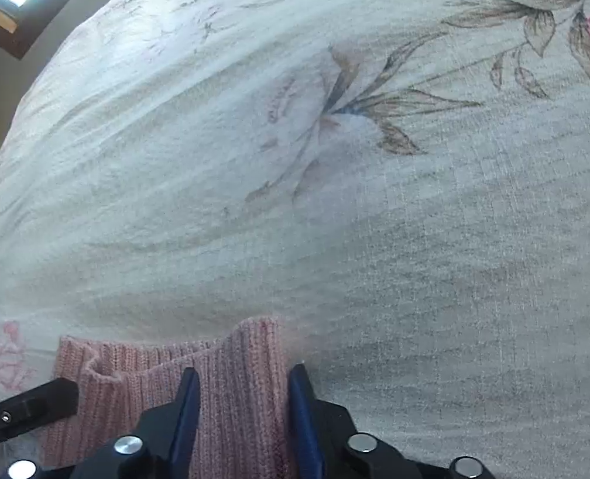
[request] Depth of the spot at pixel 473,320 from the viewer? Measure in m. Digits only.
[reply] 0.089
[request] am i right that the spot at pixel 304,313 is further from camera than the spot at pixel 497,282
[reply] yes
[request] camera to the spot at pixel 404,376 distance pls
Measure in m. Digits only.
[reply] 0.094
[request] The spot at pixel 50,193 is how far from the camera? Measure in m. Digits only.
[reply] 0.271
